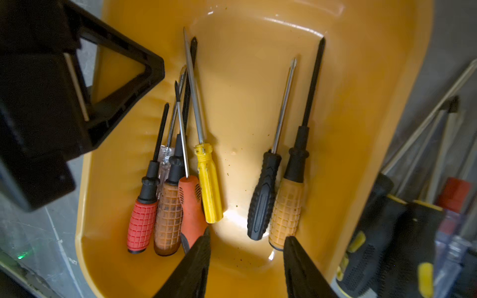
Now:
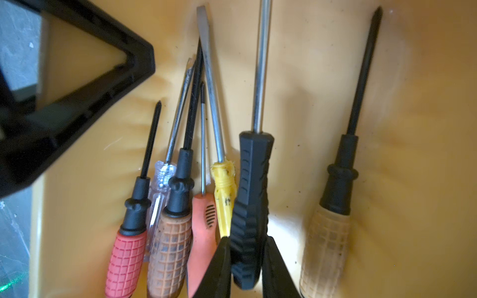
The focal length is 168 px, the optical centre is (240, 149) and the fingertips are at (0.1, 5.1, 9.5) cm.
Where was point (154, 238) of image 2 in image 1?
[159, 201]
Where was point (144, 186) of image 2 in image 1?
[155, 168]
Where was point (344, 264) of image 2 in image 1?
[298, 217]
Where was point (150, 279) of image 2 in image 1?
[155, 232]
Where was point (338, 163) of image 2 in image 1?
[296, 147]
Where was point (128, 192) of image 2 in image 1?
[142, 170]
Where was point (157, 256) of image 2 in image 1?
[161, 214]
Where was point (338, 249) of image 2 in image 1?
[294, 206]
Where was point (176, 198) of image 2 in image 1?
[175, 170]
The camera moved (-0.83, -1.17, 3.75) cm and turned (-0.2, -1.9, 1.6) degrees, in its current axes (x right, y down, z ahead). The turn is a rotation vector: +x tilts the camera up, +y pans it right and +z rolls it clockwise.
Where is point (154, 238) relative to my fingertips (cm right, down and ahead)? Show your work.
Match in image 1: (159, 201)
Lens distortion: small
Corrected for the turn = (159, 201) rotated by (0.2, 1.9, -1.6) degrees = (167, 202)
Parallax in y = 202 - 238 = -36 px
Pixels from centre = 202 - 149 = 53 px
Depth = (focal length * move down - pixels from centre * move ahead) / parallax = (168 * (-1.17) - 53 * 3.75) / (-36) = (-196.56 - 198.75) / (-36) = -395.31 / (-36) = 11.0 cm
Right of the camera: about -5.7 cm
Down from the camera: about 5.4 cm
Offset = (right, down, depth) - fingertips = (-5.7, 5.4, 11.0) - (0.1, 5.1, 9.5) = (-5.8, 0.3, 1.5) cm
Would the fingertips close on that exact spot? no
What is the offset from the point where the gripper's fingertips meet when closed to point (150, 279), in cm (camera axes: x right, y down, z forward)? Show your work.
Match in image 1: (155, 232)
Lens distortion: small
Corrected for the turn = (155, 232) rotated by (0.2, 1.9, -1.6) degrees = (164, 232)
Parallax in y = 232 - 279 = -47 px
Pixels from centre = 232 - 149 = 83 px
Depth = (focal length * move down - pixels from centre * move ahead) / parallax = (168 * (-1.17) - 83 * 3.75) / (-47) = (-196.56 - 311.25) / (-47) = -507.81 / (-47) = 10.8 cm
Right of the camera: about -5.9 cm
Down from the camera: about 7.8 cm
Offset = (right, down, depth) - fingertips = (-5.9, 7.8, 10.8) - (0.1, 5.1, 9.5) = (-6.0, 2.7, 1.3) cm
Would the fingertips close on that exact spot? no
